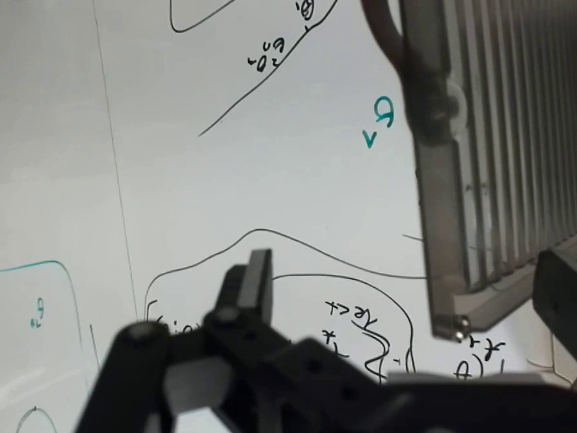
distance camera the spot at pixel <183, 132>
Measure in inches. About 31.4 in.
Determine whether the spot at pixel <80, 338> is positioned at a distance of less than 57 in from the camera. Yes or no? Yes.
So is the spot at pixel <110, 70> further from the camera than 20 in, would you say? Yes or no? Yes.
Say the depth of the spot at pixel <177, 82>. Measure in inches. About 30.9 in.
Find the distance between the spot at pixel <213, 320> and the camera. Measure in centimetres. About 11.5 cm.
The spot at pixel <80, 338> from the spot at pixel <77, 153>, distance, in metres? About 0.394 m.
